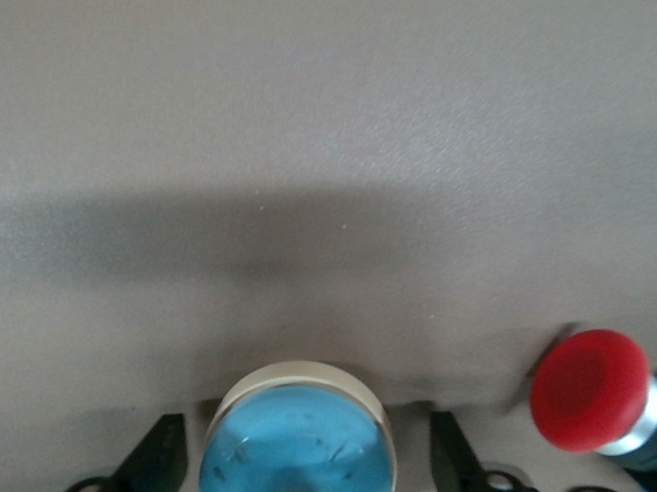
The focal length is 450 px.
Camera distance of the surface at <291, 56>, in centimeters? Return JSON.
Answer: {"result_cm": 13.9}
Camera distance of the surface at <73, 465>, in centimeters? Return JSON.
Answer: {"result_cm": 15.3}
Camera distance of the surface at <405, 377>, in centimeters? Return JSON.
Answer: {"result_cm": 14.9}
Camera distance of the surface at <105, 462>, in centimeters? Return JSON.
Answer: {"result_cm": 15.3}
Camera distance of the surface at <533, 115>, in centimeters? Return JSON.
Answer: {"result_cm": 14.0}
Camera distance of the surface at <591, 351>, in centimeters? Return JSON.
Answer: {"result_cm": 13.0}
